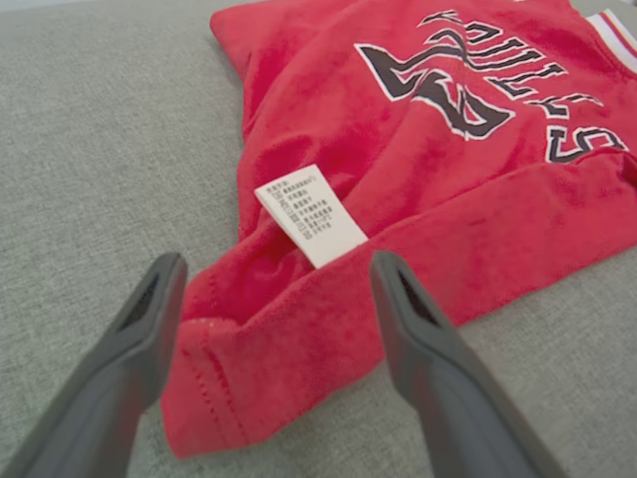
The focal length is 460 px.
The white care label — depth? No need to be exact.
=> approx. 6 inches
